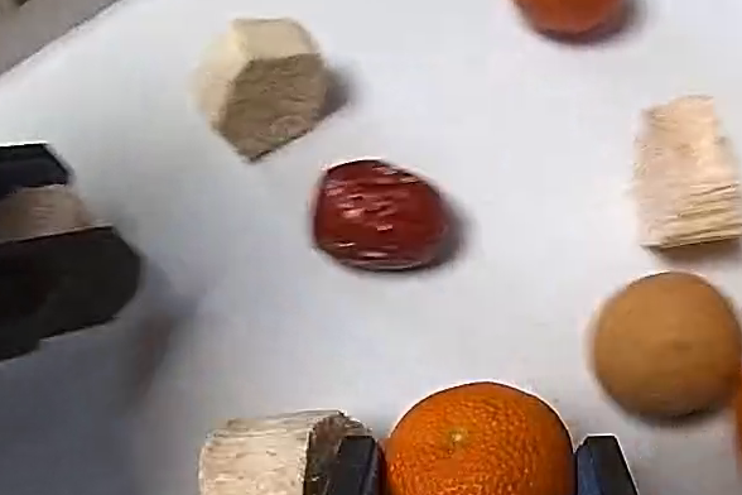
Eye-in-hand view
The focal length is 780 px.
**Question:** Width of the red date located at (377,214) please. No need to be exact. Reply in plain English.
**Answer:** Maybe 26mm.

